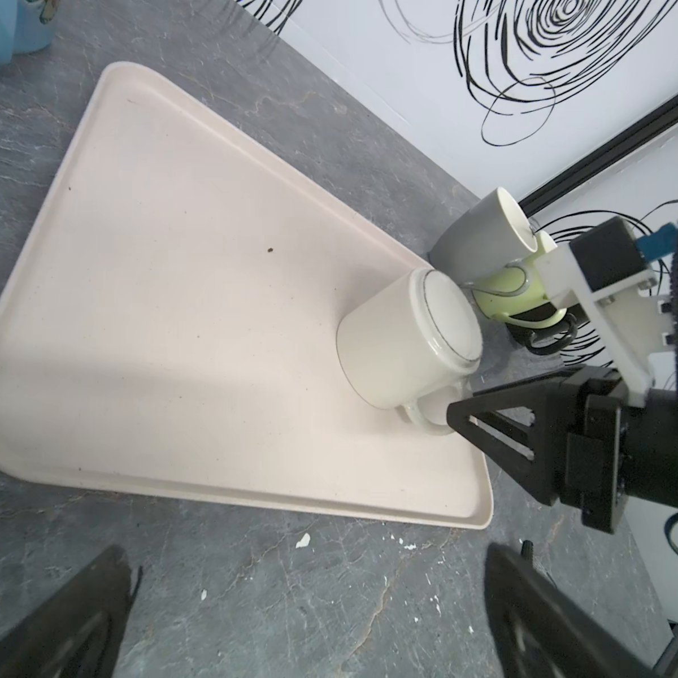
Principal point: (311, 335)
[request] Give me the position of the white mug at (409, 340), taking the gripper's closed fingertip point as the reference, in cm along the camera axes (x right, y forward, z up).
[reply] (7.0, 16.8, 5.4)
